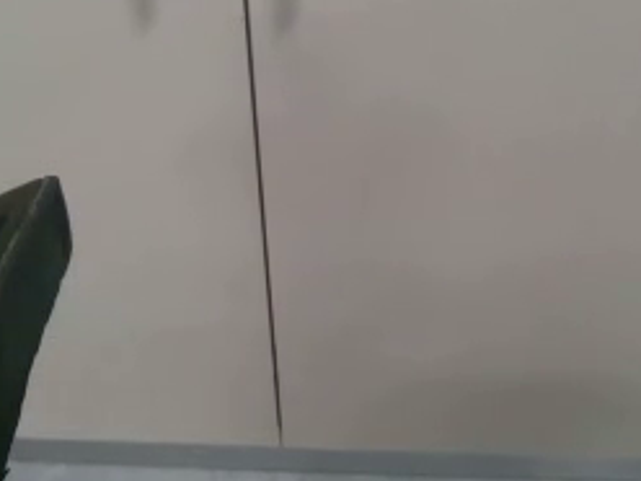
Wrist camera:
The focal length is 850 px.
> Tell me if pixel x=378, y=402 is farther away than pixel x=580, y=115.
Yes.
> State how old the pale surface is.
I can't tell the age of the pale surface from a photo.
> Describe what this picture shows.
A plain pale surface is split by a thin, slightly slanted dark line, with a grey strip along the bottom and a dark object poking in from the left edge.
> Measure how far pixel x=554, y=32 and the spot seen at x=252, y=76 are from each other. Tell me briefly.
About 7.3 inches, straight-line.
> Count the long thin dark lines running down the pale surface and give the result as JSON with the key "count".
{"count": 1}
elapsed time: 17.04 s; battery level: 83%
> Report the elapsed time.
The elapsed time is 17.04 s.
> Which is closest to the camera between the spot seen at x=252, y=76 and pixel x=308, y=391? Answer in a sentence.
Pretty sure it's the spot seen at x=252, y=76.
